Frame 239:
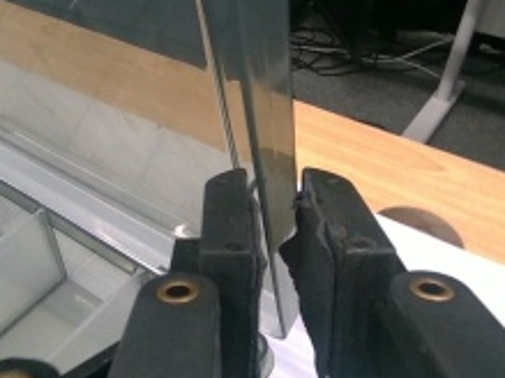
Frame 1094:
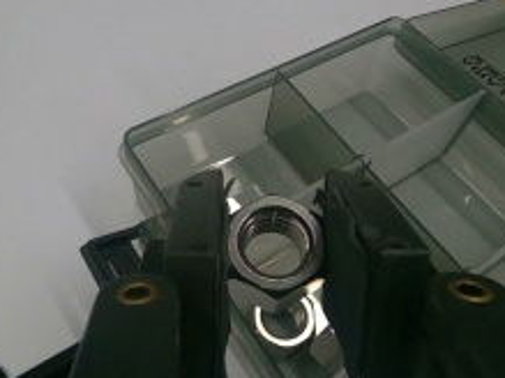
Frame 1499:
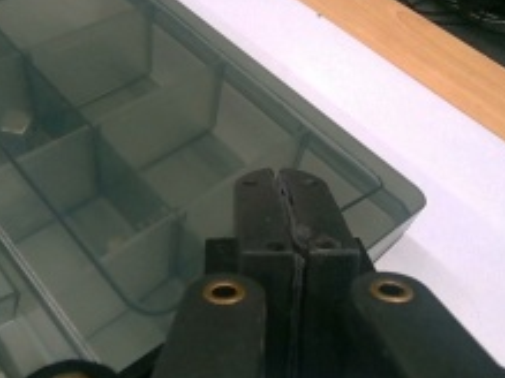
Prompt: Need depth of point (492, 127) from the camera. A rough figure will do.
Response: Looks like 31 centimeters.

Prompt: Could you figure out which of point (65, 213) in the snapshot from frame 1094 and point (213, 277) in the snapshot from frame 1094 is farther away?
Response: Point (65, 213) in the snapshot from frame 1094, by depth.

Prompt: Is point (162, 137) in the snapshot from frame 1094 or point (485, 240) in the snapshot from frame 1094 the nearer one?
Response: Point (162, 137) in the snapshot from frame 1094, by the look of it.

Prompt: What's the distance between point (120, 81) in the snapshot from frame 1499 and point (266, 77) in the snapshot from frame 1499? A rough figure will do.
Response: That's roughly 8 centimeters.

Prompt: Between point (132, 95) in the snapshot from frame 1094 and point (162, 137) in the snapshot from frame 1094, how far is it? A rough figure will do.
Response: Best guess: 6 centimeters.

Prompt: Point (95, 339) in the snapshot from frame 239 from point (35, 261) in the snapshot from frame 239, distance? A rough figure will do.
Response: Close to 5 centimeters.

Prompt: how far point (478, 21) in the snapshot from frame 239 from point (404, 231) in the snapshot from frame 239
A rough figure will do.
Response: roughly 134 centimeters

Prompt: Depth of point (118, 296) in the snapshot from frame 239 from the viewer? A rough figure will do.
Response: It's roughly 16 centimeters from the lens.

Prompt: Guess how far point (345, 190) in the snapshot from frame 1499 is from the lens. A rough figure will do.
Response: The depth is 18 centimeters.

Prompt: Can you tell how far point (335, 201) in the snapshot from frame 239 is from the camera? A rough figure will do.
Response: Maybe 9 centimeters.

